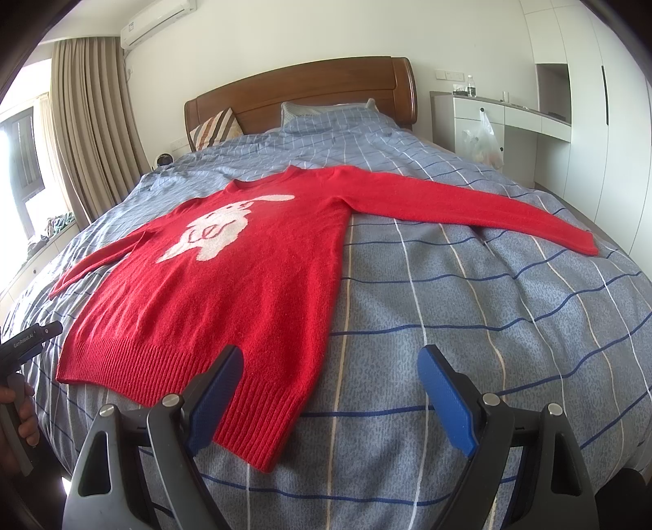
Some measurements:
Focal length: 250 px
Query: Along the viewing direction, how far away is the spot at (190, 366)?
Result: 132 mm
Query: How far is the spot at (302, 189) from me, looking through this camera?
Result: 362 mm
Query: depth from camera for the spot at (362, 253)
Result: 211 mm
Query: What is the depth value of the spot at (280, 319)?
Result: 155 mm
